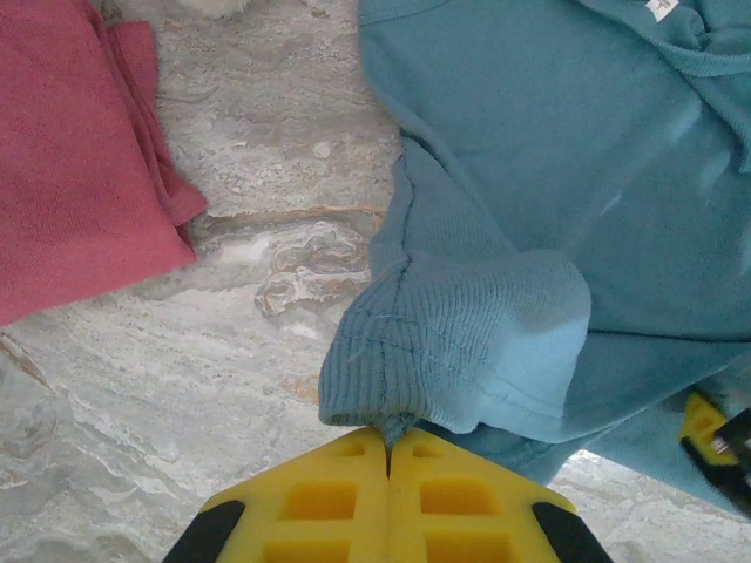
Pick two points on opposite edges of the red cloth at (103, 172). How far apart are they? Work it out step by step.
Actual size ≈ 15.6 cm
Edges: (103, 24), (103, 291)
Size in the image = 291 - 24 = 267 px
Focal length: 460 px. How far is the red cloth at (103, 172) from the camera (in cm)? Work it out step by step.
Depth = focal length * actual size / size in the image = 460 * 15.6 / 267 = 26.9 cm
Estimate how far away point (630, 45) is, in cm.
25.8
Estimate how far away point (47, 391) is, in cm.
32.6
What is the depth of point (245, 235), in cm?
29.8
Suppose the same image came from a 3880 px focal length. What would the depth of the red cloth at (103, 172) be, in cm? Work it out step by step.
Depth = focal length * actual size / size in the image = 3880 * 15.6 / 267 = 226.7 cm
